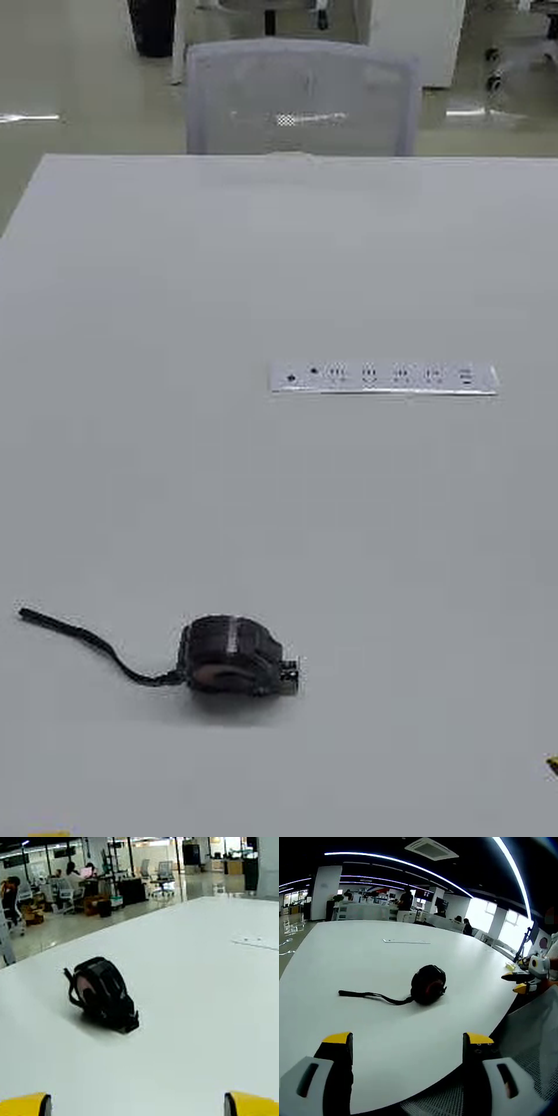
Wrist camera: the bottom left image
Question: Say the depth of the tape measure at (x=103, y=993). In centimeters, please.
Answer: The image puts the tape measure at (x=103, y=993) at a depth of 33.4 centimeters.

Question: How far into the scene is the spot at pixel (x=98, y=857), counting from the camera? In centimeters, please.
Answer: The spot at pixel (x=98, y=857) has a depth from the camera of 510.4 centimeters.

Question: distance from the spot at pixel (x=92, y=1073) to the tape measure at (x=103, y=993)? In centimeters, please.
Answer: Measured in 3D, the distance from the spot at pixel (x=92, y=1073) to the tape measure at (x=103, y=993) is 10.3 centimeters.

